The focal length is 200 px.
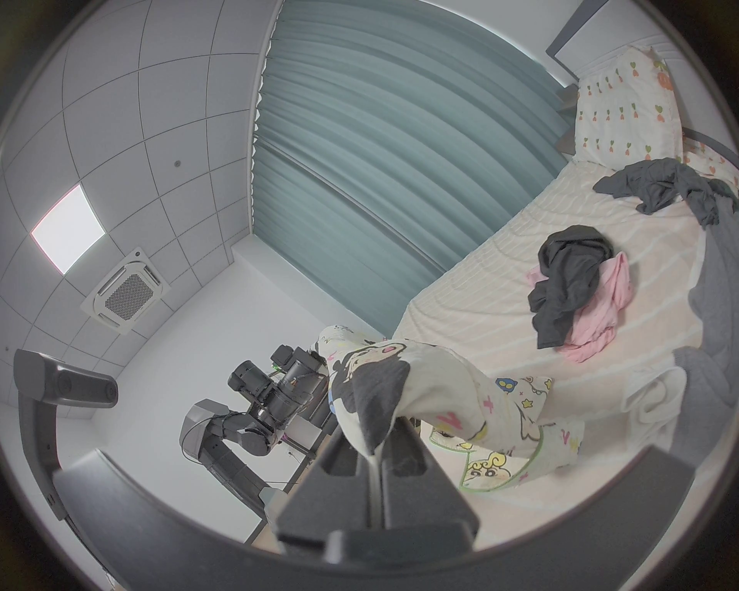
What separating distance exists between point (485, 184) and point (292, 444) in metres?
3.362

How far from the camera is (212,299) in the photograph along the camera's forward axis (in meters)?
2.677

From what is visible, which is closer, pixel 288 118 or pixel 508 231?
pixel 508 231

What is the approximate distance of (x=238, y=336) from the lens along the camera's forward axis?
2.636 meters

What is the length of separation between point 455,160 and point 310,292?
254.1 cm

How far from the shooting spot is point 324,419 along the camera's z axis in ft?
7.630

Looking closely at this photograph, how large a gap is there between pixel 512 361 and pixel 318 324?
275.1 centimetres

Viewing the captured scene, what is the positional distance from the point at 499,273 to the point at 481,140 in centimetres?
92.9

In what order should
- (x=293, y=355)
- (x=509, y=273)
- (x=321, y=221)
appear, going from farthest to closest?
(x=321, y=221)
(x=509, y=273)
(x=293, y=355)

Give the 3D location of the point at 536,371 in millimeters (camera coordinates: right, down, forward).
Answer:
(387, 174, 361)

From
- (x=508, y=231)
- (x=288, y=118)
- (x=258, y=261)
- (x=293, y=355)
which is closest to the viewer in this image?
(x=293, y=355)

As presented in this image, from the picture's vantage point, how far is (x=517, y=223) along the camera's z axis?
864mm

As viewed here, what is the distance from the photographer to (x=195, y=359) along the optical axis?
226.6 centimetres

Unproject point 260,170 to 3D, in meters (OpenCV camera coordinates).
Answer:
(-1.341, -1.540, 2.017)

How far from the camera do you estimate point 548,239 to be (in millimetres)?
467

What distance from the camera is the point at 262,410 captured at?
28.2 centimetres

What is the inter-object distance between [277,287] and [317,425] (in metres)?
2.024

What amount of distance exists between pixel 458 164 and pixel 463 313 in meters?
1.043

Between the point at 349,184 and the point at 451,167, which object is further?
the point at 349,184

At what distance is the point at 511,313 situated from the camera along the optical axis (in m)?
0.567

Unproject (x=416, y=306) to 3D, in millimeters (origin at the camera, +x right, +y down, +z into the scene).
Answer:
(374, 88, 1565)

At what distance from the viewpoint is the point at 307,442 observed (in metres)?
2.253
